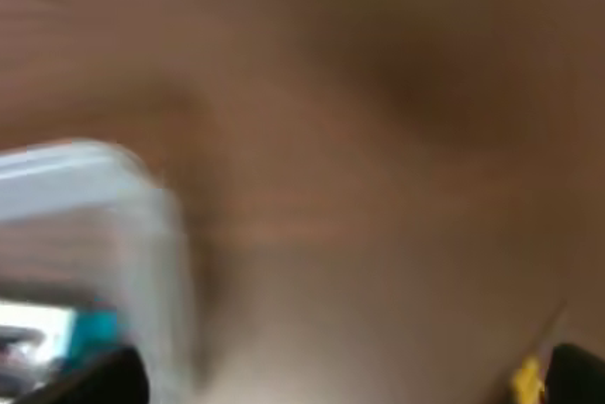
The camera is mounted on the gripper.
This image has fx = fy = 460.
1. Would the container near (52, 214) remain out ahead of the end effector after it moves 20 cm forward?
yes
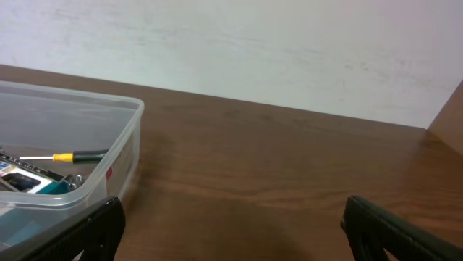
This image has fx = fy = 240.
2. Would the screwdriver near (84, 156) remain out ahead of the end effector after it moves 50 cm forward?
no
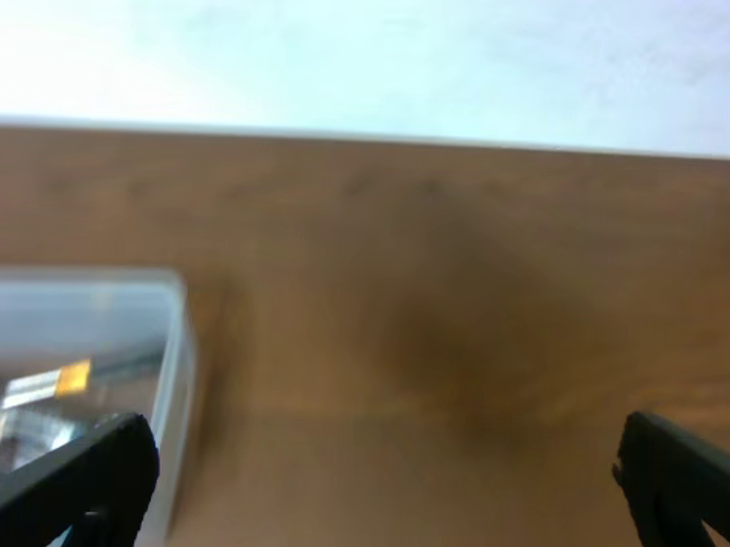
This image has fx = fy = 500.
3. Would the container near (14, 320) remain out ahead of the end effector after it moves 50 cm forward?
no
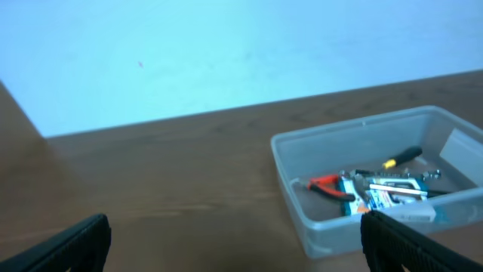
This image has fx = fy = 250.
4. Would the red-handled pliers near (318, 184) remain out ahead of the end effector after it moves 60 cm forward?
no
